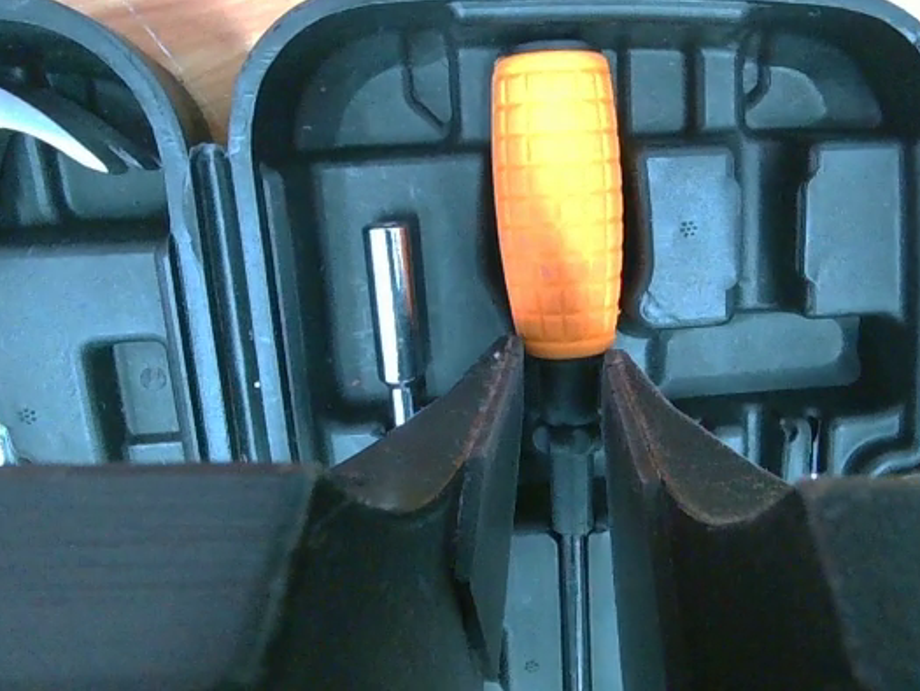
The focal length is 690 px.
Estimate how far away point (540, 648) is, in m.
0.161
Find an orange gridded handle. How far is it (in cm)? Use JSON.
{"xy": [556, 146], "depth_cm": 13.3}
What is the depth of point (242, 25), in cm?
15.0
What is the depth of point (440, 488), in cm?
7.1
